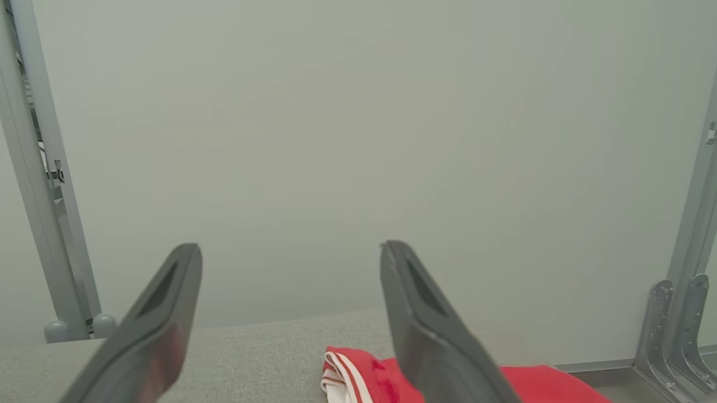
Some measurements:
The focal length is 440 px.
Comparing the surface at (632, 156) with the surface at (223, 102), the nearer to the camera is the surface at (223, 102).
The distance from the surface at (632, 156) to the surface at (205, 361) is 0.70 metres.
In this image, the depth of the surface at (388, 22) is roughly 0.62 metres.
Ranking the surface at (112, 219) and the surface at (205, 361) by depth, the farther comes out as the surface at (112, 219).
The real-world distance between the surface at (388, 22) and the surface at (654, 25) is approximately 0.38 metres.
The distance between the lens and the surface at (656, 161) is 0.76 metres.
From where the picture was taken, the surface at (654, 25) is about 0.69 metres away.
